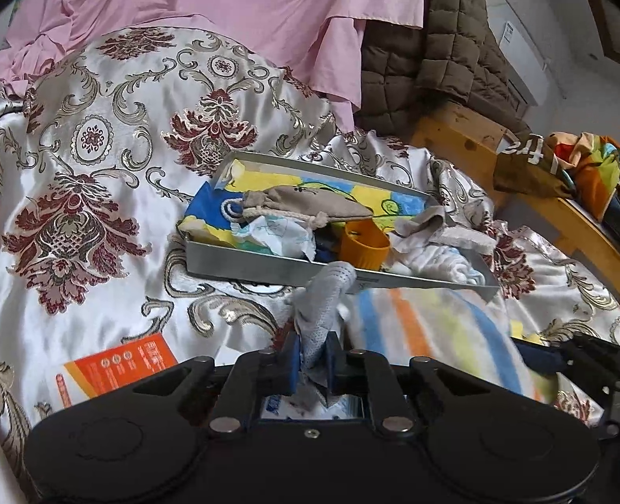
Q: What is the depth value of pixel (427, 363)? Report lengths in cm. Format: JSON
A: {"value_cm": 9.2}
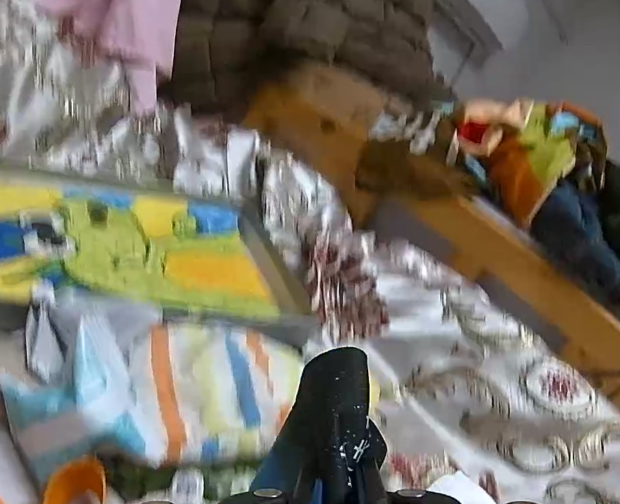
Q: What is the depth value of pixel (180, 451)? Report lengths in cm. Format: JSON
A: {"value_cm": 24.4}
